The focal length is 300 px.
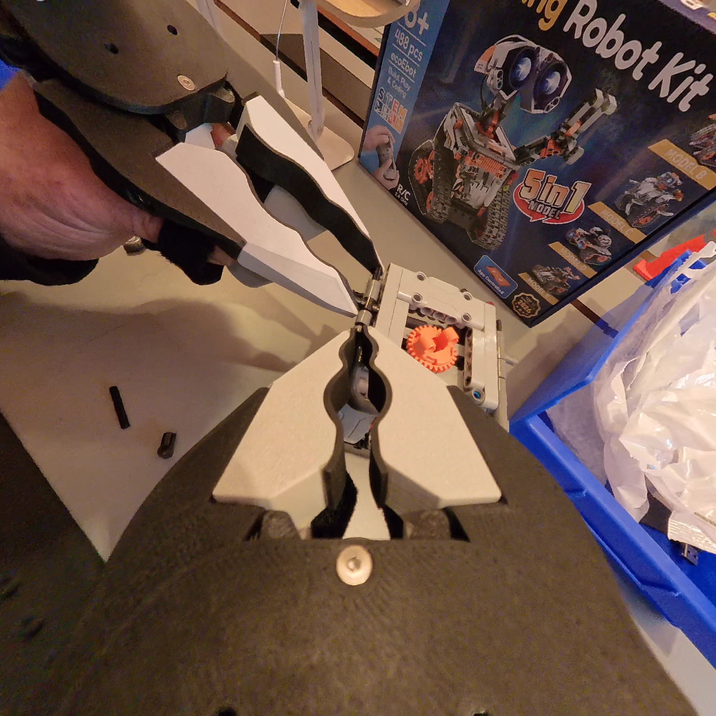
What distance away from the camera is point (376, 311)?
0.165m

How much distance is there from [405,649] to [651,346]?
28.0 cm

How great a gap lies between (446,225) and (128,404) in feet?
1.186

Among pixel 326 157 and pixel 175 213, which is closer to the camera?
pixel 175 213

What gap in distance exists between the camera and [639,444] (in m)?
0.201

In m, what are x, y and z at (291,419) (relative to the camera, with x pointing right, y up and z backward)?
(-0.018, -0.017, -0.082)

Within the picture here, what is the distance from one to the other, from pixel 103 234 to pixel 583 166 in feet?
1.094

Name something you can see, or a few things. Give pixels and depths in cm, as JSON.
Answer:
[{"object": "dark robot kit box", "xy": [542, 155], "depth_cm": 25.8}]

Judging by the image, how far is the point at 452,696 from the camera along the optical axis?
0.038 metres

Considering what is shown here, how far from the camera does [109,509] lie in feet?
0.585

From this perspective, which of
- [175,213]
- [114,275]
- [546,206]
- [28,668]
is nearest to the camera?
[175,213]

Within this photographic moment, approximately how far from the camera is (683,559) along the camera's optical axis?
0.850ft

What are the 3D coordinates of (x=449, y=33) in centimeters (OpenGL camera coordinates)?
(8.0, 28.4, -26.4)

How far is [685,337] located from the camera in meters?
0.222

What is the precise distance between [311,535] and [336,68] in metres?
0.709

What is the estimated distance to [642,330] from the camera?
9.58 inches

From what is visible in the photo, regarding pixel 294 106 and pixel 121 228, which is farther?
pixel 294 106

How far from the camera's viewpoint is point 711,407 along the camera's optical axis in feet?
0.663
